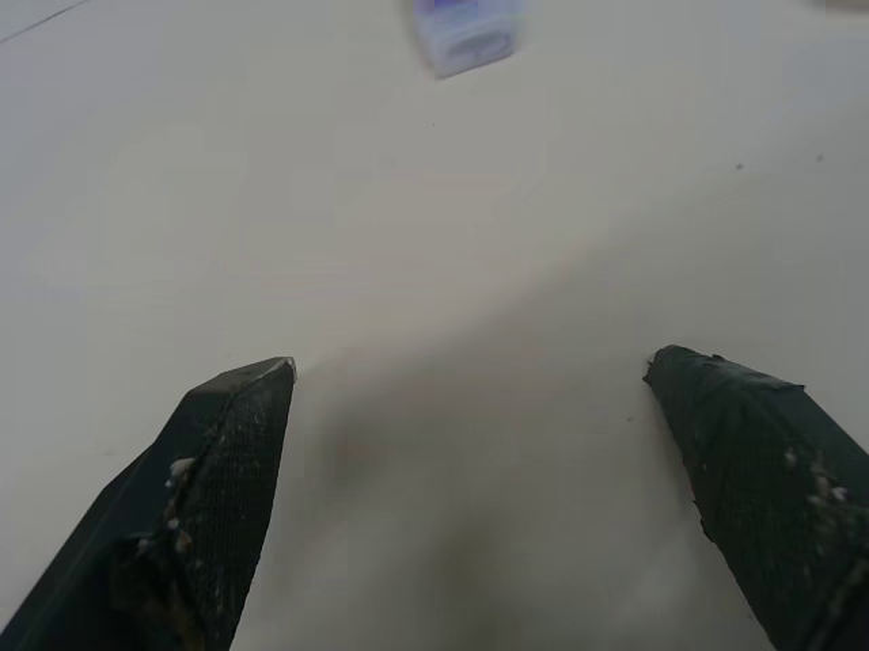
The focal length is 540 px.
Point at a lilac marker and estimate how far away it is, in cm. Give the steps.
Location: (465, 31)
Opposite edges: (414, 39), (519, 39)
Size in pixels = 519 - 414 = 105 px
Actual size: about 3.0 cm
Depth = focal length * actual size / size in pixels = 540 * 3.0 / 105 = 15.4 cm
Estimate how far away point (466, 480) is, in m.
0.10
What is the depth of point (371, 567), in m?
0.10
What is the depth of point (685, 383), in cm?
8.8
